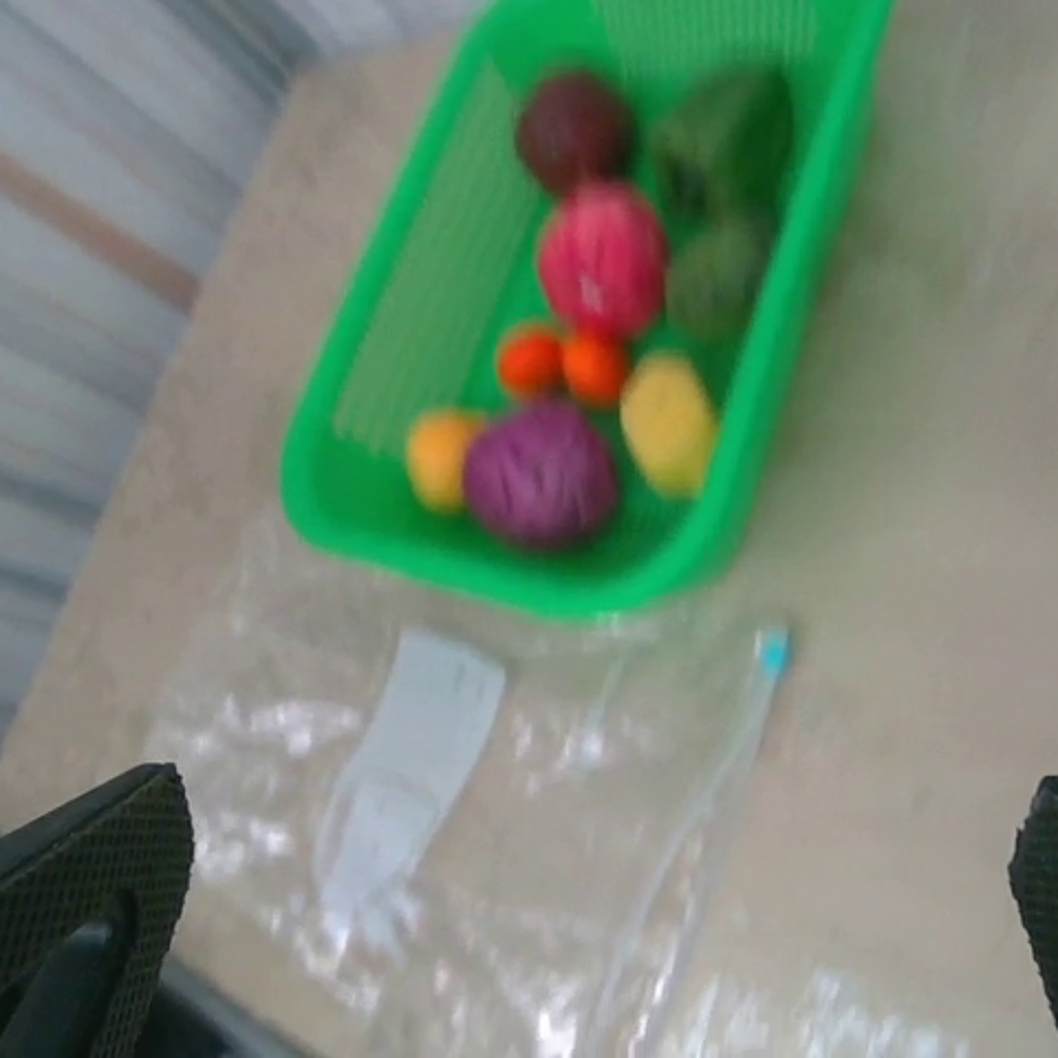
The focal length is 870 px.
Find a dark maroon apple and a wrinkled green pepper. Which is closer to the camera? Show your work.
Dark maroon apple: pixel (574, 133), depth ≈ 48.9 cm
Wrinkled green pepper: pixel (721, 148), depth ≈ 43.2 cm
Depths: 43.2 < 48.9
Closer to the camera: wrinkled green pepper
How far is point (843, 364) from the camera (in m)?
0.43
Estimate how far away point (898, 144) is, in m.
0.45
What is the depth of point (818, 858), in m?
0.35
